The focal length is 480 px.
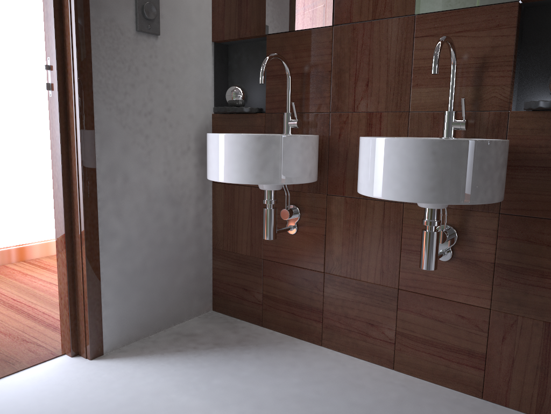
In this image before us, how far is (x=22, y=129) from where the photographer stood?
121 inches

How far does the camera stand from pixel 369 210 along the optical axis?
1.78 meters

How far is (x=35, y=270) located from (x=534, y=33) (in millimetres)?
2871

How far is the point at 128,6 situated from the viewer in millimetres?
1795

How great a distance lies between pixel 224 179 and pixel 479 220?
2.80ft

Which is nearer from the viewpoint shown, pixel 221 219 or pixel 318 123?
pixel 318 123

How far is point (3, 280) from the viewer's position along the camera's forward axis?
8.99 feet

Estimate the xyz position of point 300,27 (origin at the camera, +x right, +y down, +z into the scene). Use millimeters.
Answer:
(98, -698, 1863)

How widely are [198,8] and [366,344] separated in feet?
5.15

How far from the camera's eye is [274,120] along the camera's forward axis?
1995 mm

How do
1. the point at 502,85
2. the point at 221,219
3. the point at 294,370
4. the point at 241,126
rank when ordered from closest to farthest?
the point at 502,85 → the point at 294,370 → the point at 241,126 → the point at 221,219

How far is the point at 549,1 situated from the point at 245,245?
145 cm

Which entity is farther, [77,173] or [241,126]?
[241,126]

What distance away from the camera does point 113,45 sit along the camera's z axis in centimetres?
176

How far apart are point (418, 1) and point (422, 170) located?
27.1 inches

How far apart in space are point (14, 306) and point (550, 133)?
240 cm

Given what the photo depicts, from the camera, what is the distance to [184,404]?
1.55m

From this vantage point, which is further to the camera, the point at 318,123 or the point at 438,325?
the point at 318,123

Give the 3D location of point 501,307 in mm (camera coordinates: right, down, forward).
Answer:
(727, 323, 1536)

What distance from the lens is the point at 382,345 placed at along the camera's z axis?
71.3 inches

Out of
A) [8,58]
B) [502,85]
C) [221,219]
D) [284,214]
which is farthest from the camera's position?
[8,58]

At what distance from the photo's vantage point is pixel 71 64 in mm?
1671

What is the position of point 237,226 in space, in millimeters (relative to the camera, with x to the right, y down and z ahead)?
(-174, 90, 2188)
